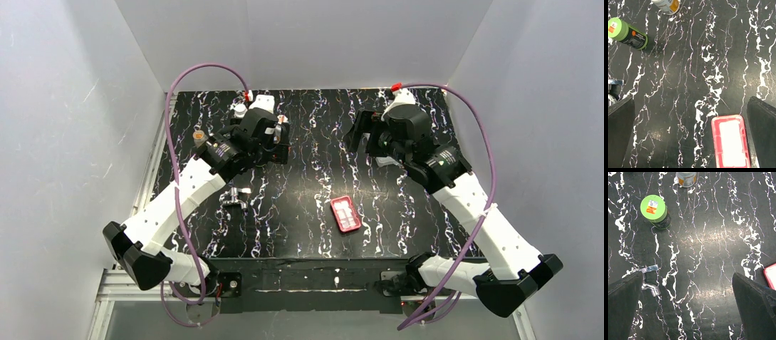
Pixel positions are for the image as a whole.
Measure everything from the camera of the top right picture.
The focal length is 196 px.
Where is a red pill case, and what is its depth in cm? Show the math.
Position in the image: (717, 144)
Endpoints: (714, 147), (747, 143)
Span in pixels = sqrt((747 - 714)^2 + (147 - 143)^2) = 33 px
Real span ≈ 6.9 cm
Depth = focal length * real span / span in pixels = 196 * 6.9 / 33 = 41.0 cm
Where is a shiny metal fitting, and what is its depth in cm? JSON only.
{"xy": [608, 89], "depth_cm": 54.2}
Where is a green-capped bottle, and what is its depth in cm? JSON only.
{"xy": [625, 34], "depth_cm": 45.7}
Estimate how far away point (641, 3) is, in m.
0.567
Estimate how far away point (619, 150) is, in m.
0.117
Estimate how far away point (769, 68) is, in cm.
41.5
